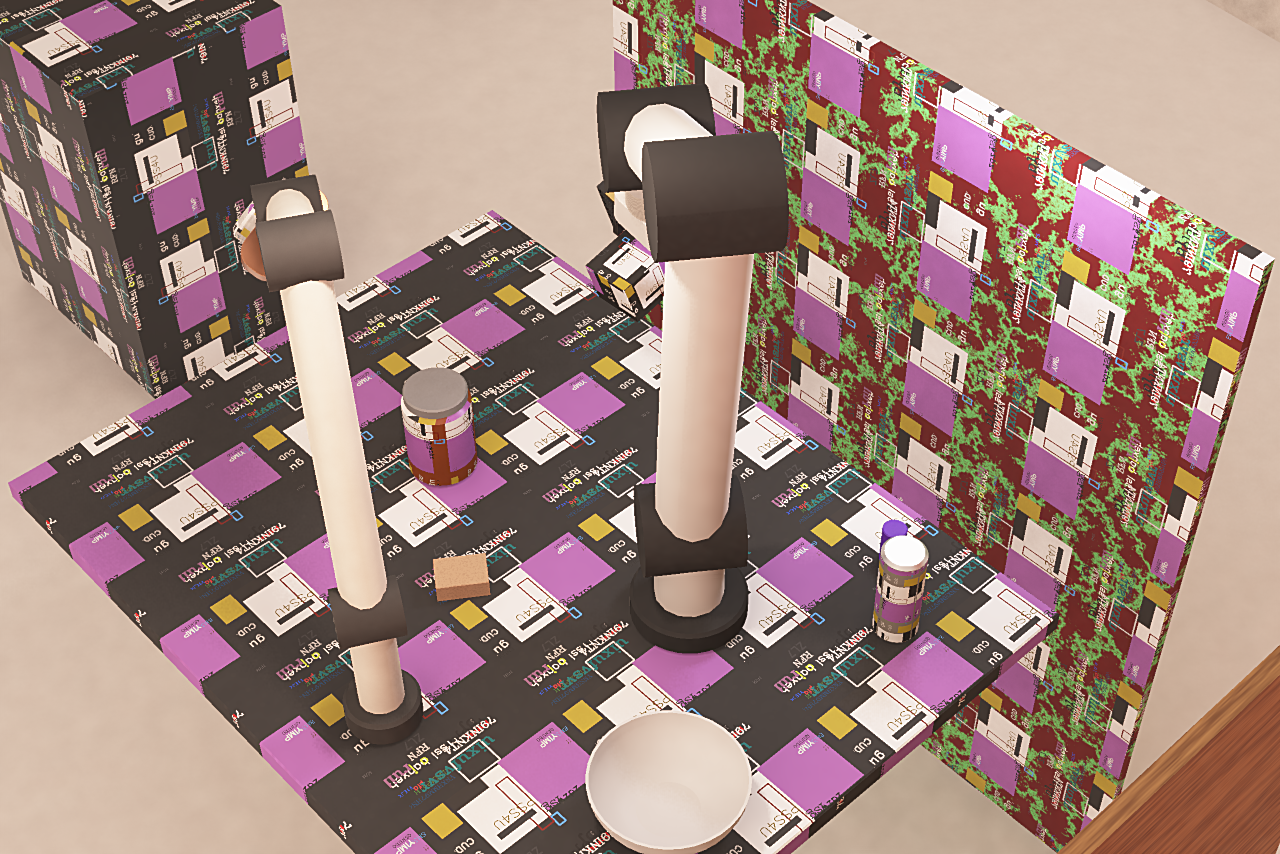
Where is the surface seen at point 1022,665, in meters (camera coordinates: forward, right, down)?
(2.838, 0.557, 0.348)

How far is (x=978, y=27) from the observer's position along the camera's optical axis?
462.4 centimetres

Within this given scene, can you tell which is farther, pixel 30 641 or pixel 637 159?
pixel 30 641

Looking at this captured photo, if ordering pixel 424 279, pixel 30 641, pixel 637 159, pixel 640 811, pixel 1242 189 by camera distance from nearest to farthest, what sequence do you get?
pixel 637 159 → pixel 640 811 → pixel 424 279 → pixel 30 641 → pixel 1242 189

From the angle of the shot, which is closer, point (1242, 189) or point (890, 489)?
point (890, 489)

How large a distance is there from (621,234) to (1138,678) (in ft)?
3.116

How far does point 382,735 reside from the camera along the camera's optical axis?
84.22 inches

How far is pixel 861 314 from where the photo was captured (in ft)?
8.880

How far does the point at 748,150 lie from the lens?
1.679 meters

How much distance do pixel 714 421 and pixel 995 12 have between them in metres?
3.000

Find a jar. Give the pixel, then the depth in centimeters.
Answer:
(439,426), 235.1 centimeters

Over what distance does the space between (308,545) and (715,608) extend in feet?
1.668

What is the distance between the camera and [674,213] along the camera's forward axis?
65.50 inches

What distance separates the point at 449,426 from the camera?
235.6 cm

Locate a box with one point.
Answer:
(461, 577)

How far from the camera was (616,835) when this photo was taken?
2.002 metres

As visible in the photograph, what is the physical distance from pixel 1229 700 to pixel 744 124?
3.964 feet

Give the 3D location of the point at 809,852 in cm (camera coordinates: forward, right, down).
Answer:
(302.5, 26.3, 66.1)

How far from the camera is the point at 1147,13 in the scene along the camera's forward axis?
183.41 inches
